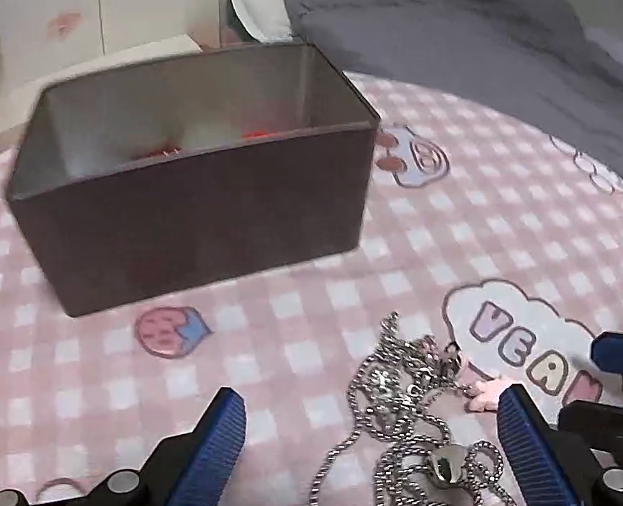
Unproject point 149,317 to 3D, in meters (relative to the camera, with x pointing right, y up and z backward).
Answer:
(-0.068, -0.025, -0.175)

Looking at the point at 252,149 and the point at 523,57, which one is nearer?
the point at 252,149

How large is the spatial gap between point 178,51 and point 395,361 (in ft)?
3.968

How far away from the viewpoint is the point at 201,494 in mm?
82

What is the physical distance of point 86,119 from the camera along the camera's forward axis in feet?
0.669

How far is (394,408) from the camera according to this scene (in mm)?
153

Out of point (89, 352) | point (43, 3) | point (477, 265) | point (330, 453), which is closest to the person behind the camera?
point (330, 453)

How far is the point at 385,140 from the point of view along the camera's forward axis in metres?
0.272

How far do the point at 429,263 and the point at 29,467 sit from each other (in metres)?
0.193

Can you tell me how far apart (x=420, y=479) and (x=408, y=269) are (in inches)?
3.76

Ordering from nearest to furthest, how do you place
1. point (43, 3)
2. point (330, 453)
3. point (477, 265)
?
point (330, 453) → point (477, 265) → point (43, 3)

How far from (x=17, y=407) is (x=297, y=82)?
0.206 meters

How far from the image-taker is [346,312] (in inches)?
7.13

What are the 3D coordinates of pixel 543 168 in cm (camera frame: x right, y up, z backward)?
(15.5, 6.0, -27.0)

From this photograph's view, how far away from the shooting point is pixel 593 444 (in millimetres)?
113

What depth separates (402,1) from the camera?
1.081 metres

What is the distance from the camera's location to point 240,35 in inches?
45.54

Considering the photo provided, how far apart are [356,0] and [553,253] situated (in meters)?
1.073

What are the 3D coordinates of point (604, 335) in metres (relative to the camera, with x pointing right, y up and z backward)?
(0.117, -0.032, -0.149)

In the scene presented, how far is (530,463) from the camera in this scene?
8.1 cm

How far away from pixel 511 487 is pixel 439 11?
48.60 inches

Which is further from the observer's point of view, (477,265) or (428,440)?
(477,265)

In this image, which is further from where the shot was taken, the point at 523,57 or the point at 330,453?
the point at 523,57
